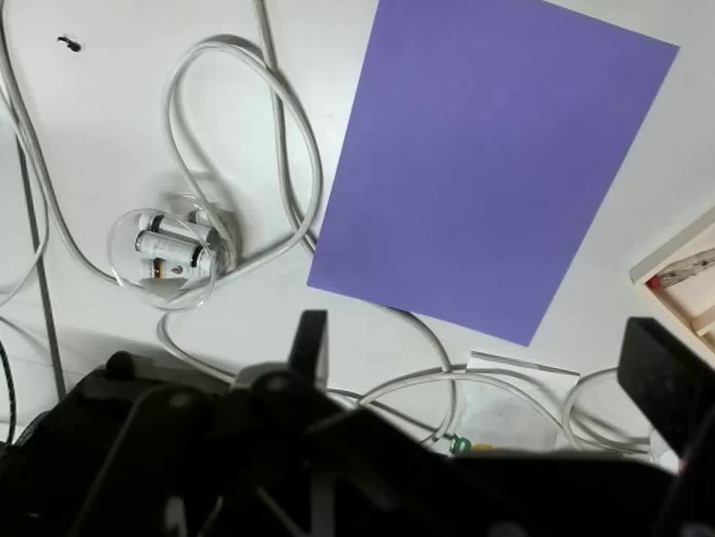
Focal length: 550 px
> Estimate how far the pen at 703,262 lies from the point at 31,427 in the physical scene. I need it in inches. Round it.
33 in
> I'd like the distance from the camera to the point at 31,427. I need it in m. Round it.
0.75 m
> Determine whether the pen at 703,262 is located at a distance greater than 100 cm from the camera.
No
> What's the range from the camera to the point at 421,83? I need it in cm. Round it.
51 cm
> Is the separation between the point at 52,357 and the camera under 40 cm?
No
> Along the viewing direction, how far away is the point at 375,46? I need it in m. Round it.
0.51 m
